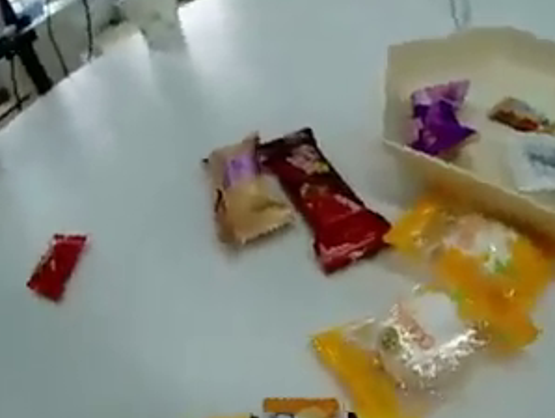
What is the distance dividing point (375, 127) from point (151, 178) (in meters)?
0.153

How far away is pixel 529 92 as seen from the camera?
234 mm

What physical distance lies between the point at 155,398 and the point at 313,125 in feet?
0.629

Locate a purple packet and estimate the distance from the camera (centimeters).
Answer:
(440, 118), 19.8 centimeters

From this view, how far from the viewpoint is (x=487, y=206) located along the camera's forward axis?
0.528 feet

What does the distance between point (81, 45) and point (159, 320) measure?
86.46 inches

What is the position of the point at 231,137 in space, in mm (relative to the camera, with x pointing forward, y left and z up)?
(273, 32, 50)

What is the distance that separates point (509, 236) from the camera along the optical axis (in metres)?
0.149

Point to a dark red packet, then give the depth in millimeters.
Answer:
(326, 196), 192 millimeters

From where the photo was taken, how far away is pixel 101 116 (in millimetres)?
363

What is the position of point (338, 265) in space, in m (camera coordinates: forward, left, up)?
(0.175, -0.027, -0.026)

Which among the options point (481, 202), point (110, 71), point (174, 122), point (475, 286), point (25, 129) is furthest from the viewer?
point (110, 71)

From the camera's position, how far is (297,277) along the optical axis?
0.179 meters

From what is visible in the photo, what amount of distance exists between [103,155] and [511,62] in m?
0.341

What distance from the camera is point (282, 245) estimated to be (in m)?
0.194

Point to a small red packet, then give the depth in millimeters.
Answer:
(56, 265), 211 millimeters

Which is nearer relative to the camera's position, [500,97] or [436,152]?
[436,152]

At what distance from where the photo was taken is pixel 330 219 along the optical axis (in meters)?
0.184

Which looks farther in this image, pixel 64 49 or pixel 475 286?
pixel 64 49

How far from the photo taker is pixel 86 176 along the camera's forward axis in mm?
289
